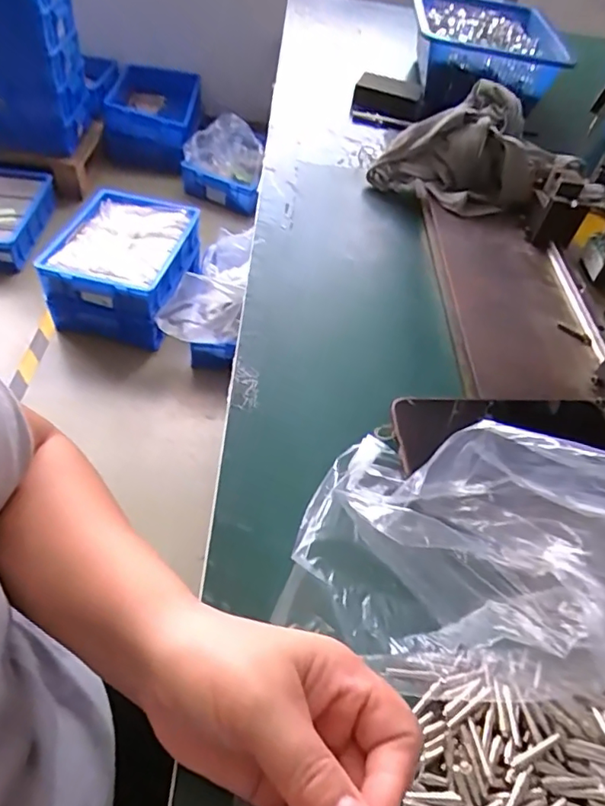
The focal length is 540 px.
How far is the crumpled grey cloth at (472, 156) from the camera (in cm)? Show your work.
Endpoints: (375, 188), (515, 95)
True span ~ 19.7 cm
Apparent span = sqrt((515 - 375)**2 + (188 - 95)**2) = 168 px
Depth = focal length * true span / apparent span = 540 * 19.7 / 168 = 63.3 cm
